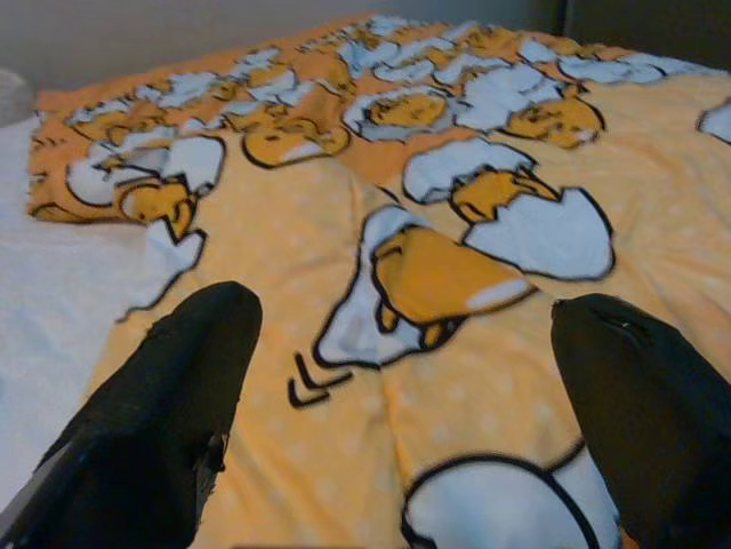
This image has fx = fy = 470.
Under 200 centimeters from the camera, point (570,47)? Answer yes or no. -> Yes
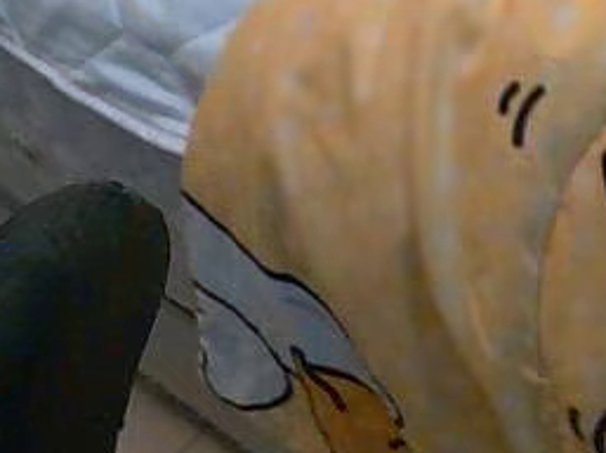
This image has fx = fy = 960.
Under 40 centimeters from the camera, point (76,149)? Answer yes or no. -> No
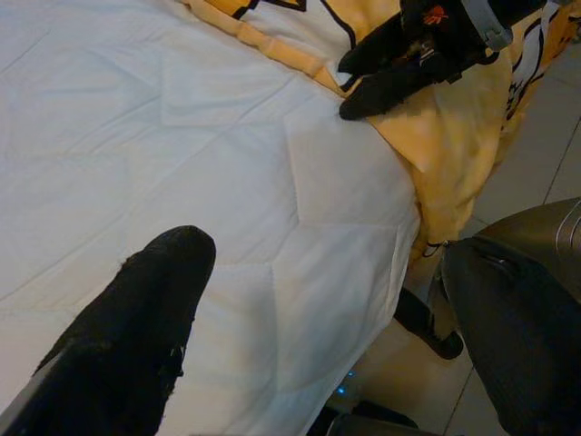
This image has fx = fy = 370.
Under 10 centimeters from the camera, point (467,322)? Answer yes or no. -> Yes
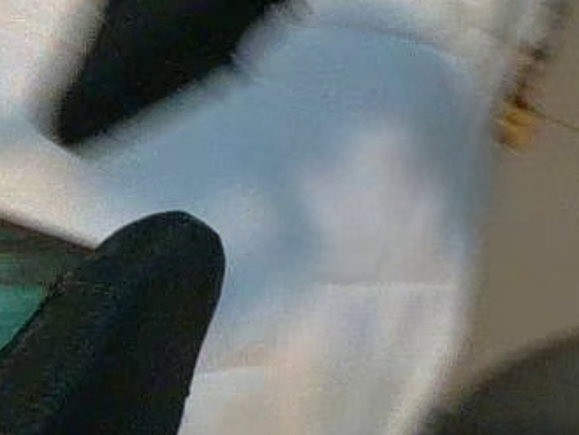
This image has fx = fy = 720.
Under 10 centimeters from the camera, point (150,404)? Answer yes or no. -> Yes
